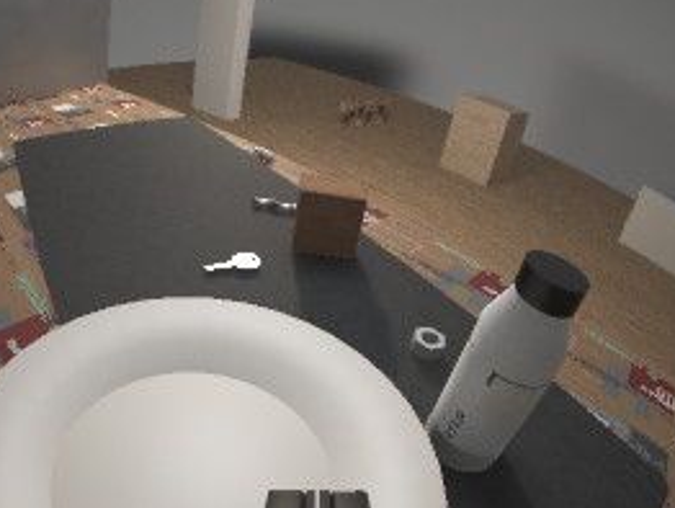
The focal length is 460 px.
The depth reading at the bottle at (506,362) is 174 mm.
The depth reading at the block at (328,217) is 340 mm.
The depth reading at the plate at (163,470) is 173 mm.
